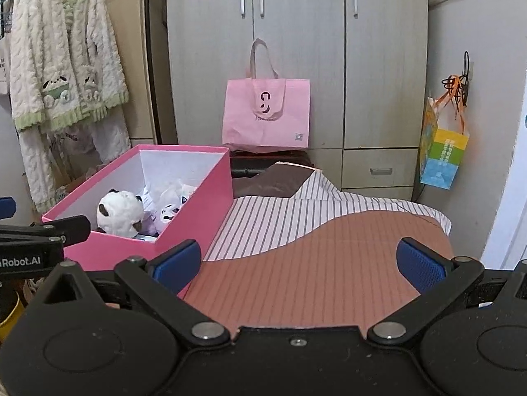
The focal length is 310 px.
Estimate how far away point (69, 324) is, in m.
0.046
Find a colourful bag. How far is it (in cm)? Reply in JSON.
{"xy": [445, 136], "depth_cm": 79.9}
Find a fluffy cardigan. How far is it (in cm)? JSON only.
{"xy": [65, 71], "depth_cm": 85.1}
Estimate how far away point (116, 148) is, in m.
1.265
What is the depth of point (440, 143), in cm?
81.8
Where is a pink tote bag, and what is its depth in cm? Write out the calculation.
Pixel: (267, 114)
Edge pixels: (226, 94), (309, 98)
Size in the image = √((309 - 226)² + (98 - 94)²) = 83 px
Physical size ≈ 30.9 cm
Depth = focal length × physical size / size in the image = 310 × 30.9 / 83 = 115.4 cm
